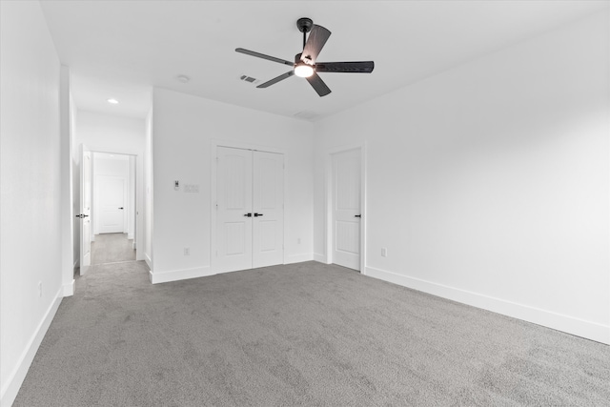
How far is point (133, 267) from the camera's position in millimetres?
5137

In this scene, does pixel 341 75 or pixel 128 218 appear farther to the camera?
pixel 128 218

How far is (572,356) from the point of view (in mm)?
2225

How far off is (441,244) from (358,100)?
98.7 inches

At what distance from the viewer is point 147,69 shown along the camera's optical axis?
3555 millimetres

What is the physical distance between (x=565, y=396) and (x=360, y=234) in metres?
3.18

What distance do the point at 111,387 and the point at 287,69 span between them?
3457mm

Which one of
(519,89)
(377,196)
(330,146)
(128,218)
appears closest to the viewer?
(519,89)

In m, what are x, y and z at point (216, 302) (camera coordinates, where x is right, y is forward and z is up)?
(-1.01, 3.34, -1.14)

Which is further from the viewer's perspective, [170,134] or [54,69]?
[170,134]

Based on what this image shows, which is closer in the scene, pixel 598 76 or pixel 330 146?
pixel 598 76

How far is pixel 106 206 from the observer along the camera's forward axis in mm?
10312

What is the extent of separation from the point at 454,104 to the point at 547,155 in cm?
116

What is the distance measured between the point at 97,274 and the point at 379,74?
512 cm

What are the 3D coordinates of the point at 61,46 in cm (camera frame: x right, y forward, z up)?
(-255, 305, 165)

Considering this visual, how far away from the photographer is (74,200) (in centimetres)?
490

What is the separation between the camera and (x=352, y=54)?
3.18 metres

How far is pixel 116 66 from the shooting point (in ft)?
11.5

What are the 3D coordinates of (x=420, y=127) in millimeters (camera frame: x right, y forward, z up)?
(1545, 3885, 1017)

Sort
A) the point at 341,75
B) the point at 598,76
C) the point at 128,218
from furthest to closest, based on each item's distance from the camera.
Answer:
the point at 128,218 > the point at 341,75 > the point at 598,76

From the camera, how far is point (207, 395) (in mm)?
1752

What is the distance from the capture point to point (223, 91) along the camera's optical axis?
429 cm

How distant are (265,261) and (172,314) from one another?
231cm
